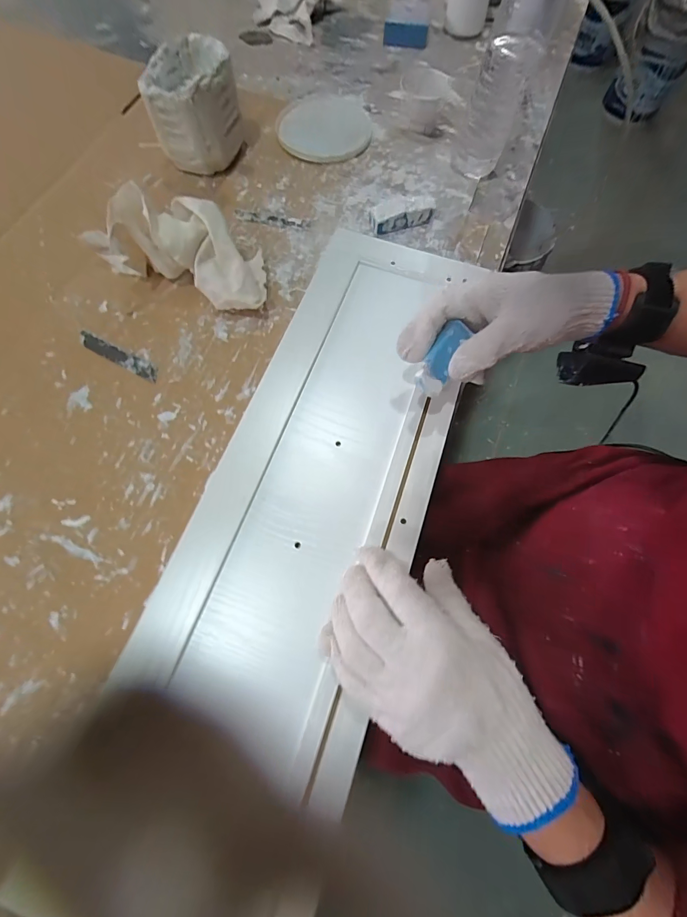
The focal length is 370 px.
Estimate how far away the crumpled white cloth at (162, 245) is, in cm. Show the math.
Opposite edges: (81, 234), (265, 303)
Actual size ≈ 19.9 cm
Apparent size = √((265 − 81)² + (303 − 234)²) = 197 px
Depth = focal length × actual size / apparent size = 370 × 19.9 / 197 = 37.4 cm
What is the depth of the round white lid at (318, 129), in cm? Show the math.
Opposite edges: (276, 129), (372, 129)
Actual size ≈ 12.8 cm
Apparent size = 372 − 276 = 96 px
Depth = focal length × actual size / apparent size = 370 × 12.8 / 96 = 49.3 cm
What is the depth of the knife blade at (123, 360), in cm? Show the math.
Opposite edges: (80, 336), (157, 375)
Actual size ≈ 8.5 cm
Apparent size = √((157 − 80)² + (375 − 336)²) = 86 px
Depth = focal length × actual size / apparent size = 370 × 8.5 / 86 = 36.6 cm
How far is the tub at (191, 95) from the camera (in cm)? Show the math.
Opposite edges: (190, 33), (190, 174)
Actual size ≈ 16.6 cm
Apparent size = 174 − 33 = 141 px
Depth = focal length × actual size / apparent size = 370 × 16.6 / 141 = 43.6 cm
